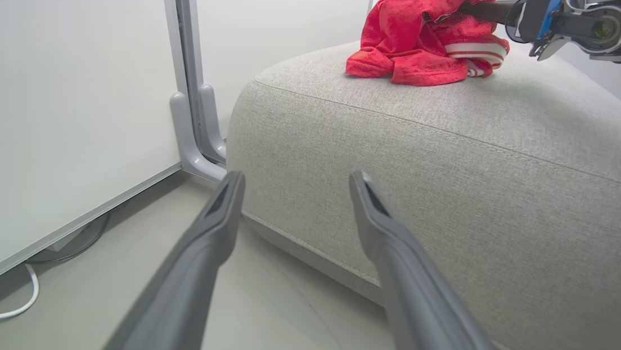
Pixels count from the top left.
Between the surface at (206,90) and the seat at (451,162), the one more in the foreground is the seat at (451,162).
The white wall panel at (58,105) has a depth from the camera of 39 centimetres.
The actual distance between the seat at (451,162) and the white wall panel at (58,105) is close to 55 centimetres.
